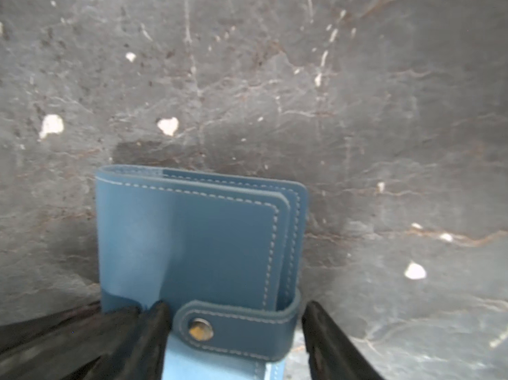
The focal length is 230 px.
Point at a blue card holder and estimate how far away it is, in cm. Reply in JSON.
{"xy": [201, 236], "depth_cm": 7.9}
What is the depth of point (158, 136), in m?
0.092
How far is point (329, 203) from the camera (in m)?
0.091
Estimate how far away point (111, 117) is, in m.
0.093
